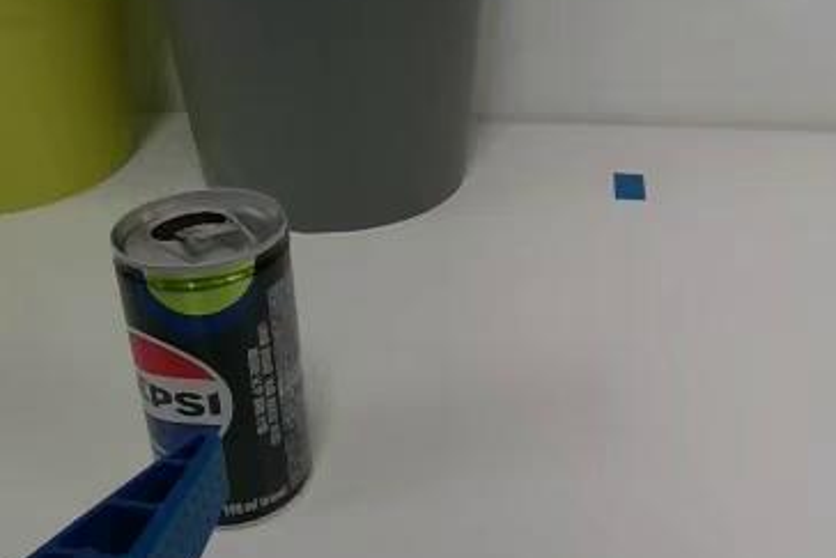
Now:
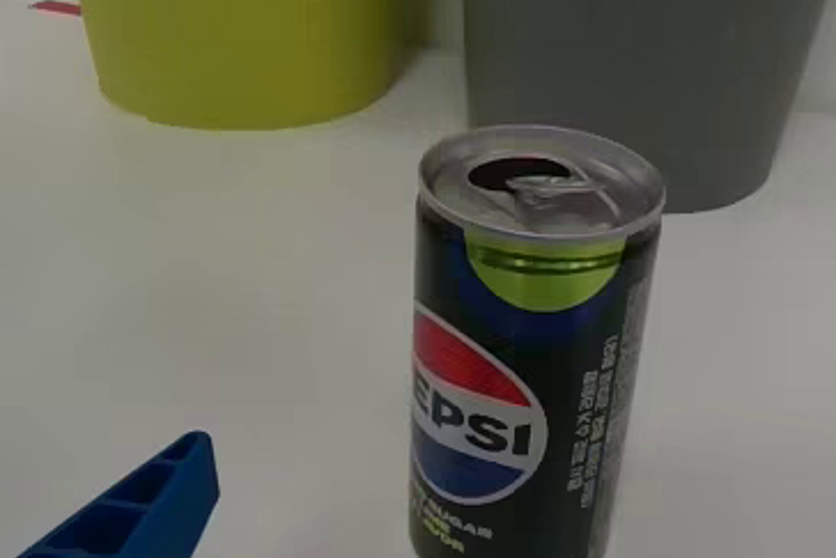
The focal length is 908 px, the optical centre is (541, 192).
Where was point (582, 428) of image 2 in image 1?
[256, 388]
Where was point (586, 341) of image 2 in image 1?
[244, 328]
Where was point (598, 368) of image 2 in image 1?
[257, 346]
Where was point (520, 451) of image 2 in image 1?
[215, 412]
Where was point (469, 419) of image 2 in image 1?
[175, 397]
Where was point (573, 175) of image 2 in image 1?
[226, 220]
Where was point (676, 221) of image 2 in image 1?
[385, 230]
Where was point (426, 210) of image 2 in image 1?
[118, 264]
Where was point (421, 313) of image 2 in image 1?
[132, 333]
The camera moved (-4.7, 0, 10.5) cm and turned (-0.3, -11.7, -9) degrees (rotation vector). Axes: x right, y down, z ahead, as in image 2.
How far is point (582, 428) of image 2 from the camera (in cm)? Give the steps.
Match in image 1: (256, 388)
Lens distortion: small
With the camera's turn undone = (256, 388) rotated by (0.3, 11.7, 9) degrees = (424, 344)
Shift in x = 424 - 582 = -158 px
Pixels from centre = 424 - 541 = -117 px
Depth = (focal length * move right - pixels from centre * move ahead) / shift = (908 * (-4.7) - (-117) * 10.5) / (-158) = (-4267.6 - (-1228.5)) / (-158) = -3039.1 / (-158) = 19.2 cm
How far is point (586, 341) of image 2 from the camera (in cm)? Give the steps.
Match in image 1: (244, 328)
Lens distortion: small
With the camera's turn undone = (244, 328) rotated by (0.3, 11.7, 9) degrees = (422, 285)
Shift in x = 422 - 586 = -164 px
Pixels from centre = 422 - 541 = -119 px
Depth = (focal length * move right - pixels from centre * move ahead) / shift = (908 * (-4.7) - (-119) * 10.5) / (-164) = (-4267.6 - (-1249.5)) / (-164) = -3018.1 / (-164) = 18.4 cm
